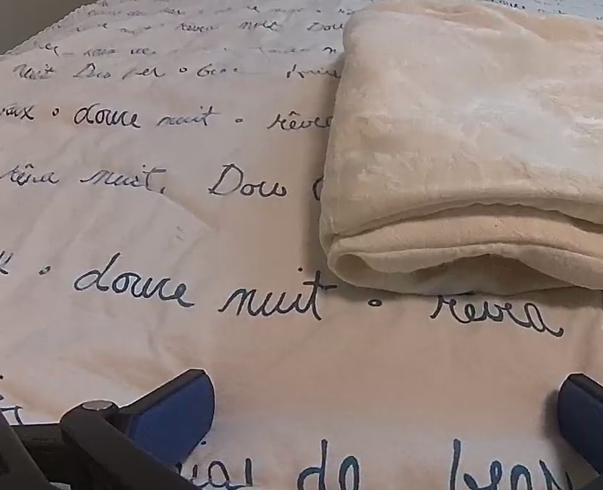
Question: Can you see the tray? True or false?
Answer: false

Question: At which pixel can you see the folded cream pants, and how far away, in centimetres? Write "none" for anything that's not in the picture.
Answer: (x=581, y=144), 18.7 centimetres

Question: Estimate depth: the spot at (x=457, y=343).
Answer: 15.5 centimetres

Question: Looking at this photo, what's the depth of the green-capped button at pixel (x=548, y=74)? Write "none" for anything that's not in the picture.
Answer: none

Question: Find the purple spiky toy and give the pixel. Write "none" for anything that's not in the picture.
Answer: none

